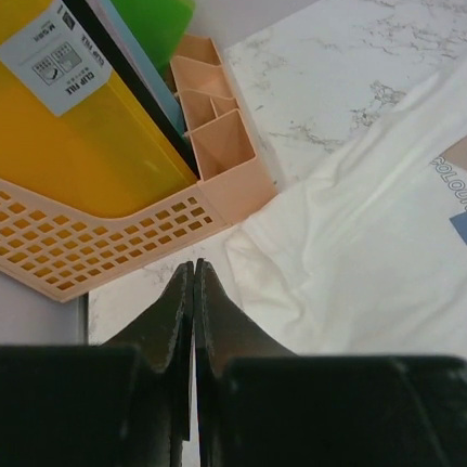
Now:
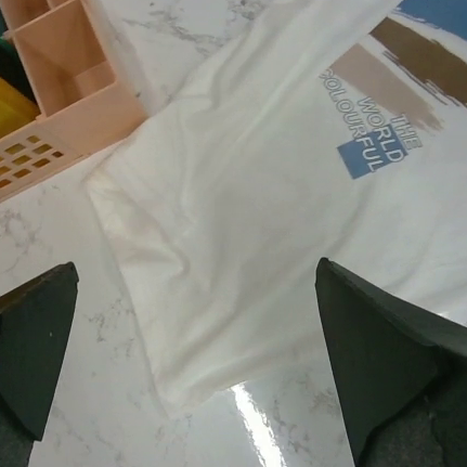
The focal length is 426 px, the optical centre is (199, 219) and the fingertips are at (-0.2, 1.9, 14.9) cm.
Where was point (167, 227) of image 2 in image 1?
[288, 277]
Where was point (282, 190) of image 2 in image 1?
[394, 253]
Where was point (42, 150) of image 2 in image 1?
[197, 212]
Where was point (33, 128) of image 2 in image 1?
[193, 190]
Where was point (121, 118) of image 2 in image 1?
[258, 193]
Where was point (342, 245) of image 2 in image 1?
[453, 305]
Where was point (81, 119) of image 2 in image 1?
[228, 188]
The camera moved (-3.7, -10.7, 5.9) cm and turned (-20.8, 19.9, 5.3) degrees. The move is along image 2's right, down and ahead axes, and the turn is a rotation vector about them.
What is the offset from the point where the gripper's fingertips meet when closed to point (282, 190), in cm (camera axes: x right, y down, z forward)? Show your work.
Match in image 1: (394, 253)
Lens distortion: small
With the camera's turn undone = (394, 253) rotated by (20.8, -19.9, -5.3) degrees = (232, 87)
Parallax in y = 87 - 190 = -103 px
Pixels from centre = 87 - 219 = -132 px
Depth = (focal length * move down - pixels from centre * move ahead) / parallax = (426 * (-10.7) - (-132) * 5.9) / (-103) = (-4558.2 - (-778.8)) / (-103) = -3779.4 / (-103) = 36.7 cm
Right of the camera = (x - centre x) * depth / focal length = (282 - 199) * 36.7 / 426 = 7.2 cm
Down from the camera = (y - centre y) * depth / focal length = (190 - 219) * 36.7 / 426 = -2.5 cm
From the fingertips = (right, down, depth) - fingertips = (7.2, -2.5, 36.7) - (-0.2, 1.9, 14.9) = (7.4, -4.4, 21.8) cm
Would closing now pinch that exact spot? no
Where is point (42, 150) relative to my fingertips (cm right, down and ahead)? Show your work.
Match in image 1: (197, 212)
Lens distortion: small
With the camera's turn undone = (197, 212) rotated by (20.8, -19.9, -5.3) degrees = (26, 49)
Parallax in y = 49 - 150 = -101 px
Pixels from centre = 49 - 219 = -170 px
Depth = (focal length * move down - pixels from centre * move ahead) / parallax = (426 * (-10.7) - (-170) * 5.9) / (-101) = (-4558.2 - (-1003)) / (-101) = -3555.2 / (-101) = 35.2 cm
Right of the camera = (x - centre x) * depth / focal length = (42 - 199) * 35.2 / 426 = -13.0 cm
Down from the camera = (y - centre y) * depth / focal length = (150 - 219) * 35.2 / 426 = -5.7 cm
From the fingertips = (right, down, depth) - fingertips = (-13.0, -5.7, 35.2) - (-0.2, 1.9, 14.9) = (-12.8, -7.6, 20.3) cm
Would closing now pinch that exact spot? no
